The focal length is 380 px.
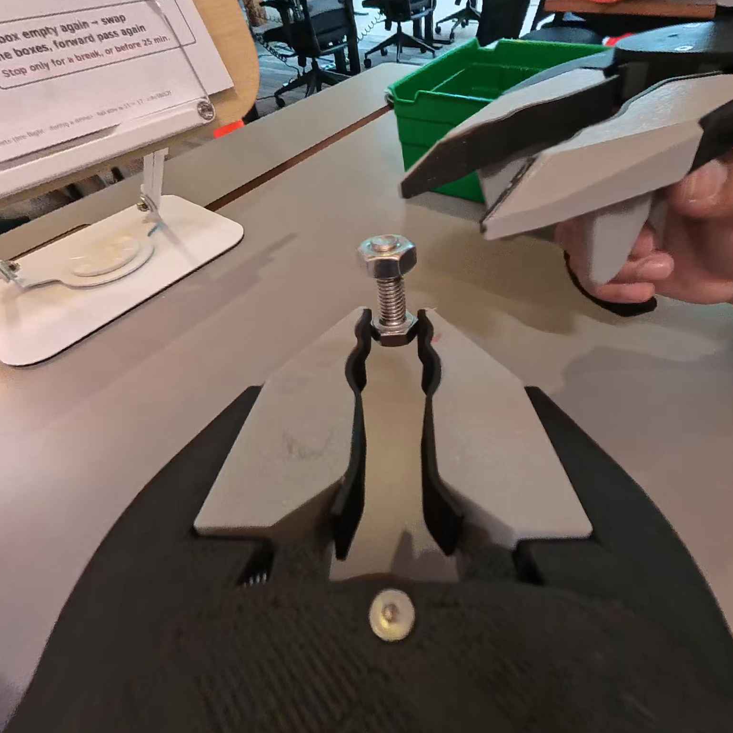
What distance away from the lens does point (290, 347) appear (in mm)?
298

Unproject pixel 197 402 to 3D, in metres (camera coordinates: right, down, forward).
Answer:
(-0.115, 0.023, 0.276)

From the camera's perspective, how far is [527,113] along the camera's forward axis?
135mm

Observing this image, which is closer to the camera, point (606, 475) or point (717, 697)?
point (717, 697)

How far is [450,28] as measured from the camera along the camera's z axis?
13.184ft

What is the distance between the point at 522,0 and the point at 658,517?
2.39 metres

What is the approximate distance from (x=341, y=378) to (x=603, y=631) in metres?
0.07

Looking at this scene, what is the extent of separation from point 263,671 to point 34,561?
0.25 meters

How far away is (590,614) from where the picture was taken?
0.162 feet

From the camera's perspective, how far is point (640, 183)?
10.1 centimetres

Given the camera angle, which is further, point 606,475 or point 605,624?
point 606,475

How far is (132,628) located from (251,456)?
0.03 m

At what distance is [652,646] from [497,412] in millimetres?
45

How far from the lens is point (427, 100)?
34.4 cm

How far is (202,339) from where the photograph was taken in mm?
315

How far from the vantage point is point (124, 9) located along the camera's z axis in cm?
25.1

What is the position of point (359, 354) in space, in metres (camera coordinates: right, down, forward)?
(-0.001, -0.004, 0.107)

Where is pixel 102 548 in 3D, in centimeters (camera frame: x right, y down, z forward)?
(-4.2, 2.8, 6.6)

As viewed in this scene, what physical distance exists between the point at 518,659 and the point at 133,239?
1.517ft

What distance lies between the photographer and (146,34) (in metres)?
0.26
